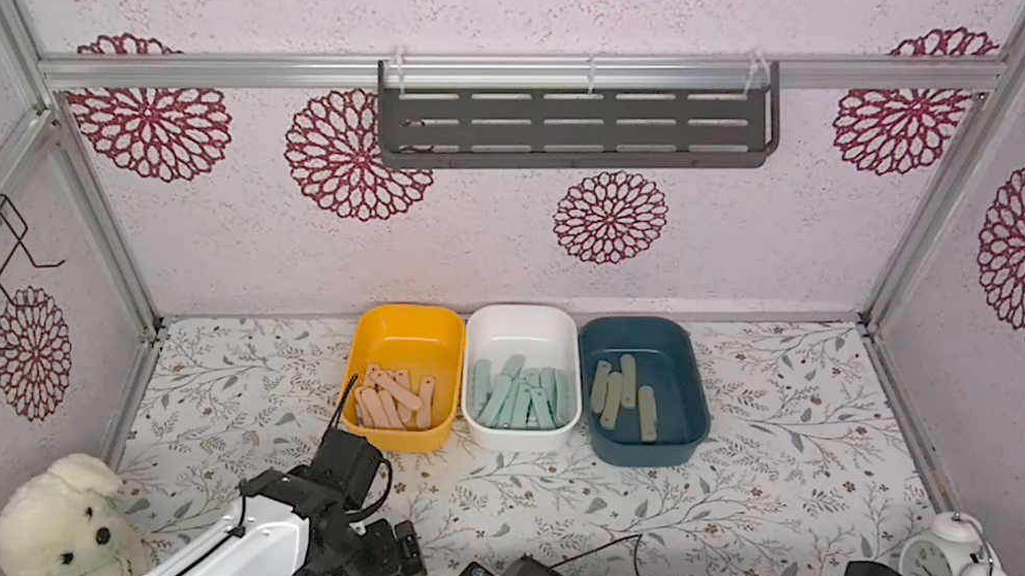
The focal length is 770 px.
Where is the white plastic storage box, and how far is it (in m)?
(546, 337), 1.170 m
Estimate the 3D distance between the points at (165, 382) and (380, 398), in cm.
34.5
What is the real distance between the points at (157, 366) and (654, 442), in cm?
75.9
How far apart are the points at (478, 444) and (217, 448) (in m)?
0.37
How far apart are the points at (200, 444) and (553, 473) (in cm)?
49.7
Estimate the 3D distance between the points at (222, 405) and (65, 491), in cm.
34.9
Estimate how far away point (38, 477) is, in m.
0.80
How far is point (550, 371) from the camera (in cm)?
115.4
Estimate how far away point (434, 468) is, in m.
1.06
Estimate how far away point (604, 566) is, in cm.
96.8
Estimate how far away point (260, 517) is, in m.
0.60
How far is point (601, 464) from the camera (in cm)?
106.1
